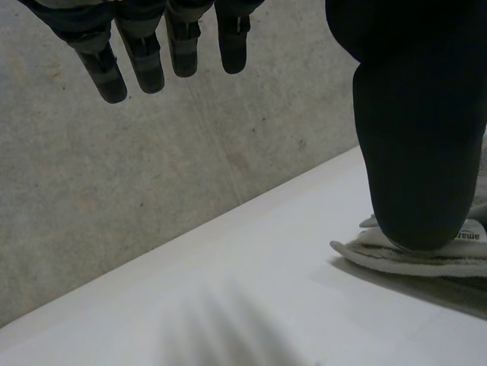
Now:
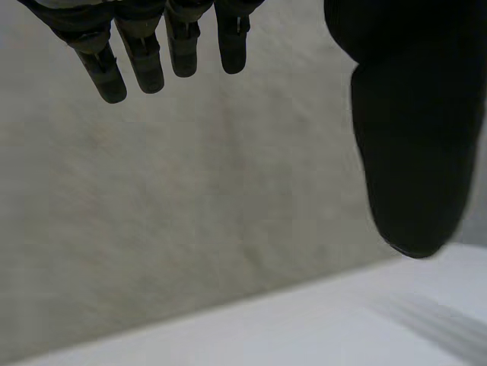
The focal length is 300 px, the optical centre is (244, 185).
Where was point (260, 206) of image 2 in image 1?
[235, 112]
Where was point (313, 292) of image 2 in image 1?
[303, 179]
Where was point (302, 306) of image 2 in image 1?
[295, 188]
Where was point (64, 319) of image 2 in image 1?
[79, 256]
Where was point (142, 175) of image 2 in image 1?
[112, 104]
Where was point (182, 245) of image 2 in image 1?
[170, 164]
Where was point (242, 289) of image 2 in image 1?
[238, 194]
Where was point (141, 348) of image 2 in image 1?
[158, 257]
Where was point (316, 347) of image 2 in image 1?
[314, 203]
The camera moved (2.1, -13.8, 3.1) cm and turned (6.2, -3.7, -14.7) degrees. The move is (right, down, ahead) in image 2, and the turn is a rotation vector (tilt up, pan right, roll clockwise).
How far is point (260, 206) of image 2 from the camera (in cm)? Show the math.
Same point in image 1: (235, 112)
Lens distortion: small
Without the rotation = (235, 112) rotated by (-6.2, 3.7, 14.7) degrees = (269, 148)
Shift in y = 148 - 206 = -58 px
Pixels from centre = 148 - 185 = -37 px
Depth = (focal length × move down - pixels from centre × move ahead) / shift = (300 × (-13.8) - (-37) × 3.1) / (-58) = (-4140 - (-114.7)) / (-58) = -4025.3 / (-58) = 69.4 cm
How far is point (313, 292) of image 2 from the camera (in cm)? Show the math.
Same point in image 1: (303, 179)
Lens distortion: small
Without the rotation = (303, 179) rotated by (-6.2, 3.7, 14.7) degrees = (319, 229)
Shift in y = 229 - 292 = -63 px
Pixels from centre = 229 - 185 = 44 px
Depth = (focal length × move down - pixels from centre × move ahead) / shift = (300 × (-13.8) - 44 × 3.1) / (-63) = (-4140 - 136.4) / (-63) = -4276.4 / (-63) = 67.9 cm
